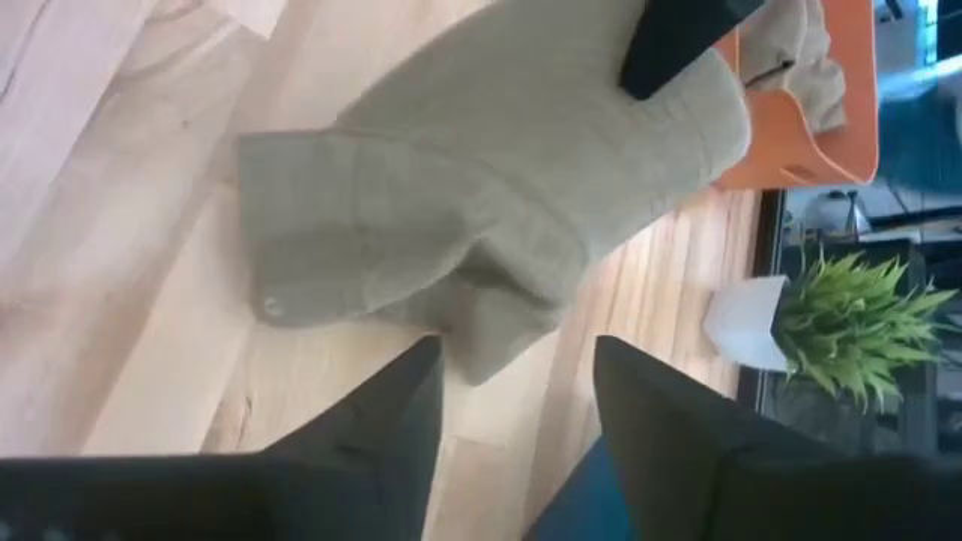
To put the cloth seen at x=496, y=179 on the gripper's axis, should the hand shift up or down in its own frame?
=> Up
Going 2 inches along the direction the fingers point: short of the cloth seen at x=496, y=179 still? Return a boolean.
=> True
